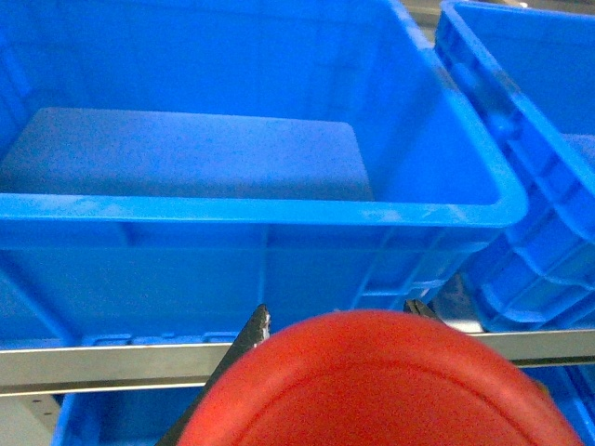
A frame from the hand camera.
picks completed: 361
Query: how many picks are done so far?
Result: 361 picks
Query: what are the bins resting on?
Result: They're sitting on a metal rack or frame.
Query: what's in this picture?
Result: A smooth, rounded red object fills the bottom foreground with dark gripper parts behind it, in front of blue plastic bins on a metal rack.
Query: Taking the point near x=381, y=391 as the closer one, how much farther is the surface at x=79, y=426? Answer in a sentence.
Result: It's 53.4 cm farther away.
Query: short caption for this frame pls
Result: Rounded red object held up close in front of blue storage bins.
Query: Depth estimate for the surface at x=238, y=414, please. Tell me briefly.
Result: Close to 6.1 cm.
